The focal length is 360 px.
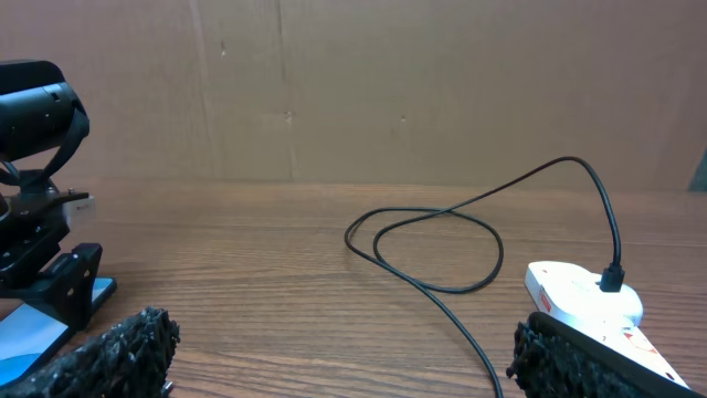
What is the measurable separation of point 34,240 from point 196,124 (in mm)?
390

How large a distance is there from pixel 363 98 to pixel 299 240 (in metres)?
0.26

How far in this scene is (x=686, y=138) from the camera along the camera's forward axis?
0.55 meters

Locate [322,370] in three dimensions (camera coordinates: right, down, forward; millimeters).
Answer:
(-23, 143, 294)

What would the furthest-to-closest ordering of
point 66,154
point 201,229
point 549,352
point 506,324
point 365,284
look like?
point 201,229, point 365,284, point 506,324, point 66,154, point 549,352

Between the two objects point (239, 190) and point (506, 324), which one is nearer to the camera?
point (506, 324)

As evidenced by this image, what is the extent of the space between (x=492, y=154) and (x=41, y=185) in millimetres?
582

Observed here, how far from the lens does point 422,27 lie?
0.53 metres

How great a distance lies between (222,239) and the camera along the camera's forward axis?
18.91 inches

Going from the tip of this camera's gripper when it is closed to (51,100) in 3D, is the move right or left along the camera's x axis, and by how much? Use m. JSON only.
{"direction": "left", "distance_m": 0.232}

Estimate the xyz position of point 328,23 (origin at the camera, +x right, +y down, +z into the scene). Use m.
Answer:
(-0.033, -0.264, 0.541)

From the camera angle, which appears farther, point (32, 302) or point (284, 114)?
point (284, 114)

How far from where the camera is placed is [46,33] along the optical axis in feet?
1.95

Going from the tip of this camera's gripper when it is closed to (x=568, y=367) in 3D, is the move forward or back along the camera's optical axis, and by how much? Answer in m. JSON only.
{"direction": "back", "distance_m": 0.019}

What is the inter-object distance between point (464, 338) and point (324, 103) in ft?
1.37

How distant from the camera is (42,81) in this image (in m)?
0.28

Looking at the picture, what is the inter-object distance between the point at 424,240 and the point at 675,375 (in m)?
0.26

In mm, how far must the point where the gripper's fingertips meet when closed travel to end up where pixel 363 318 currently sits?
264

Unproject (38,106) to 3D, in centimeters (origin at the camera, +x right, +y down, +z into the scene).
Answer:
(-23.7, -6.9, 26.9)

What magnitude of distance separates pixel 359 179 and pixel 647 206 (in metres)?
0.45

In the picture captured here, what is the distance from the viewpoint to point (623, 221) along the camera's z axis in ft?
1.65

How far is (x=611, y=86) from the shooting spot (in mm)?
533

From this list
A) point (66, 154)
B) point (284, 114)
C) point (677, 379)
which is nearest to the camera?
point (677, 379)

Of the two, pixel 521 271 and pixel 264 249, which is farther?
pixel 264 249

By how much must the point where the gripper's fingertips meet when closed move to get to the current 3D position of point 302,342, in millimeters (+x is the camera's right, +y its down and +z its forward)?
(-43, 95, 227)

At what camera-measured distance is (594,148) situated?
0.57m

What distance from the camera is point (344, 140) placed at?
2.010 feet
